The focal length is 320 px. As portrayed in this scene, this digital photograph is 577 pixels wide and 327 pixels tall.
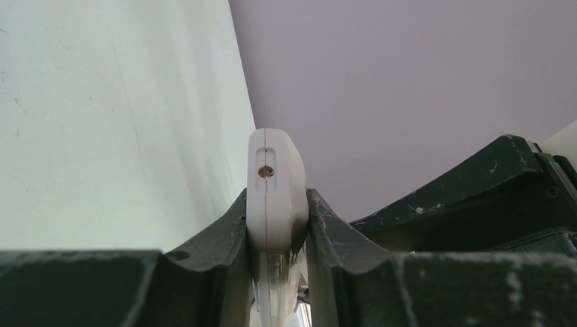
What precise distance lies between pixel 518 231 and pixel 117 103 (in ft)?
1.250

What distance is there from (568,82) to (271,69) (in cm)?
63.9

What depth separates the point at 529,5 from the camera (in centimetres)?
65.0

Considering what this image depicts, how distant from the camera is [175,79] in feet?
1.591

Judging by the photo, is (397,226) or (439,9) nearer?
(397,226)

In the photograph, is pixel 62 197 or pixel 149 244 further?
pixel 149 244

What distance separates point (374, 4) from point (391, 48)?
0.105 metres

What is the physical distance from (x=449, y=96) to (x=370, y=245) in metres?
0.734

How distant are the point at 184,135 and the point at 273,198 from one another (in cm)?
41.2

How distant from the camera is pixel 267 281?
11.7 centimetres

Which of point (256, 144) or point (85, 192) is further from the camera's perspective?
point (85, 192)

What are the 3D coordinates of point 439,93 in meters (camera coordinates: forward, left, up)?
(0.715, -0.339, 0.157)

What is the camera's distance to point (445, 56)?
699 millimetres

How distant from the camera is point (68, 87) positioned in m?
0.301

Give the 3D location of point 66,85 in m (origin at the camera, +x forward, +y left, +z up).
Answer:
(0.300, 0.212, 0.075)

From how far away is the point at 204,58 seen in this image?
593 mm

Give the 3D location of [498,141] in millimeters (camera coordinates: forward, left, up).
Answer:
(145, -96, 10)

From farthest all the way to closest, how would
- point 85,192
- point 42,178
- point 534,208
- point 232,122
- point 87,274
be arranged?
1. point 232,122
2. point 85,192
3. point 42,178
4. point 534,208
5. point 87,274

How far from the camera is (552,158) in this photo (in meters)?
0.139

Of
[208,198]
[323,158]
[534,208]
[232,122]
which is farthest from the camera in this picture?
[323,158]

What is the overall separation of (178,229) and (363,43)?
572 millimetres

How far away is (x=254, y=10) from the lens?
0.770 meters

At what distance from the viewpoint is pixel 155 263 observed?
37mm
